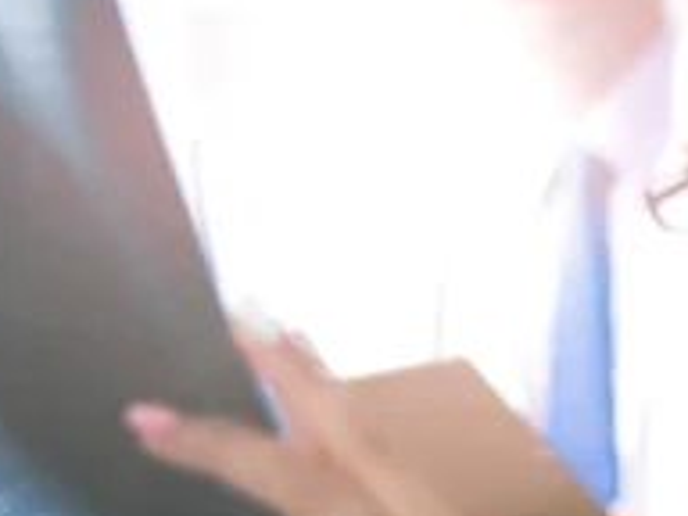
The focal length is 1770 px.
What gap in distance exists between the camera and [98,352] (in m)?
0.91

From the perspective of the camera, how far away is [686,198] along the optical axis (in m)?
0.95

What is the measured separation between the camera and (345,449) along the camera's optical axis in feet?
3.22

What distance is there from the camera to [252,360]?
985 mm

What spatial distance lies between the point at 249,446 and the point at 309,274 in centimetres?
15

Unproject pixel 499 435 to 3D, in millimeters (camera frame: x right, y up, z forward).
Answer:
(89, -102, 1009)

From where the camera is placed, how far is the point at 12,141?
36.0 inches

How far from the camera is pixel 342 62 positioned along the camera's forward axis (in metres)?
1.06

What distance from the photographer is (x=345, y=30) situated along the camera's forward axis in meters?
1.06

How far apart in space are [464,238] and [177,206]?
0.18 meters

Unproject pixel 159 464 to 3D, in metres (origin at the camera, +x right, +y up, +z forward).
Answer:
(-0.09, -0.11, 0.91)

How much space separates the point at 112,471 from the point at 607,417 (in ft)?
0.92

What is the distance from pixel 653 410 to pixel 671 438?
0.02 metres

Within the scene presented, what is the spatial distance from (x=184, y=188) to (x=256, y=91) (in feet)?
0.30

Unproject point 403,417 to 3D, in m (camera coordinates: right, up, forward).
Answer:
(0.03, -0.09, 1.01)

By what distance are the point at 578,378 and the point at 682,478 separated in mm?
82

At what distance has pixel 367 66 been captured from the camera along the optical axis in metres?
1.05

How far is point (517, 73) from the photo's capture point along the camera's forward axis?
103 centimetres
